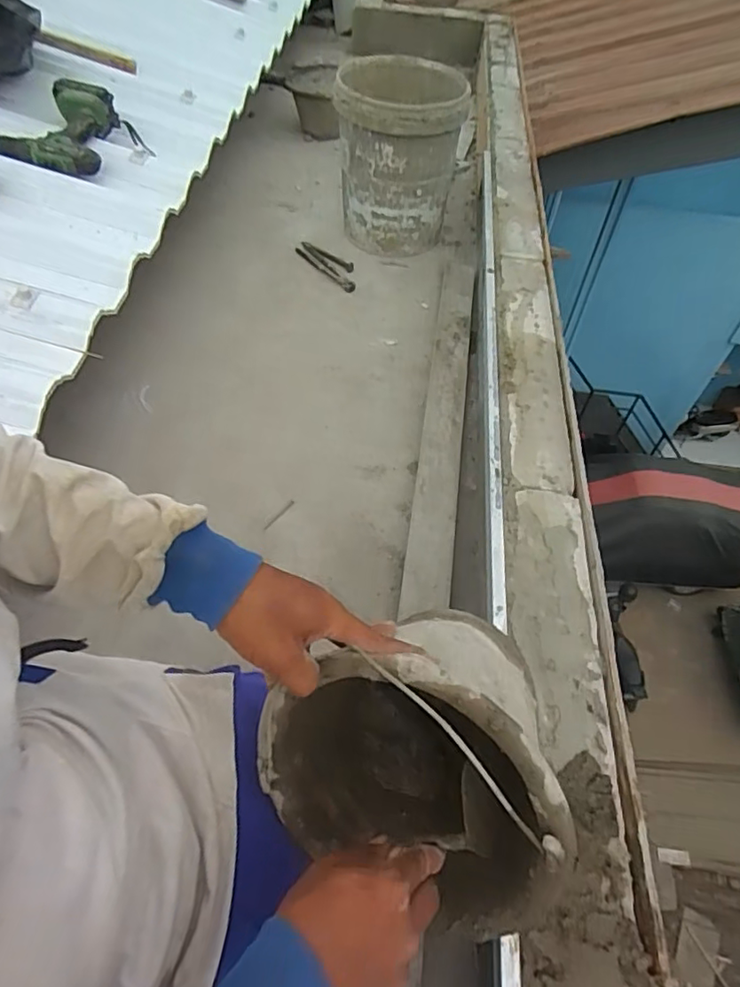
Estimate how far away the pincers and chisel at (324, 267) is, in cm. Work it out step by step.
Edge pixels: (296, 245), (355, 290)
Physical span ≈ 18.9 cm
Span in pixels = √((355 − 296)² + (290 − 245)²) = 74 px
Focal length ≈ 570 px
Distance from the camera = focal length × physical span / span in pixels = 570 × 18.9 / 74 = 145.6 cm
